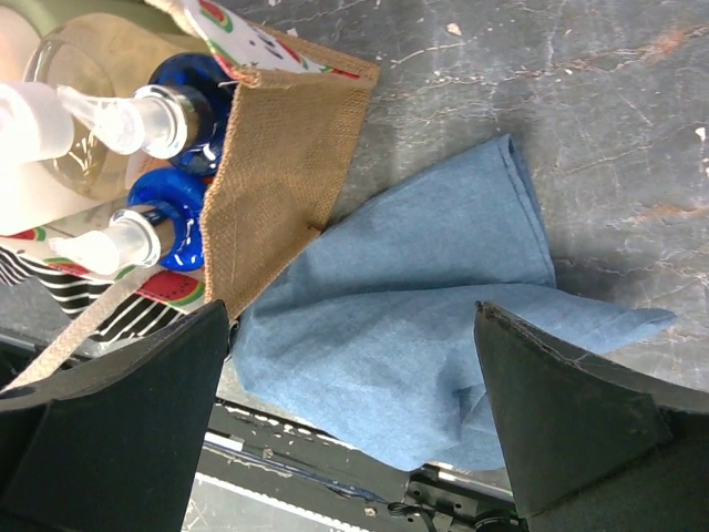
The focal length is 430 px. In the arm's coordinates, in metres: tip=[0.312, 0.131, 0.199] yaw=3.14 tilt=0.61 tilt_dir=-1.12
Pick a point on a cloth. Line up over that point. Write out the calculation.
Cloth: at (358, 343)
Where the gripper would land: (419, 212)
Offset right in the image: about -0.028 m
Offset up in the image: about -0.078 m
Image right, in the arm's axes = (cos(yaw), sin(yaw)) = (cos(3.14), sin(3.14)) = (-1.000, 0.002)
Image up, in the arm's axes = (-sin(yaw), cos(yaw)) = (-0.002, -1.000)
Move = offset right * image right + offset up * image up = -0.028 * (-1.000, 0.002) + (-0.078) * (-0.002, -1.000) = (0.028, 0.078) m
Goal = tip + move = (0.312, 0.131) + (0.028, 0.078) = (0.340, 0.209) m
Length of the move = sqrt(0.028^2 + 0.078^2) = 0.083 m
Already lined up (within 0.02 m)? 0.083 >= 0.02, so no
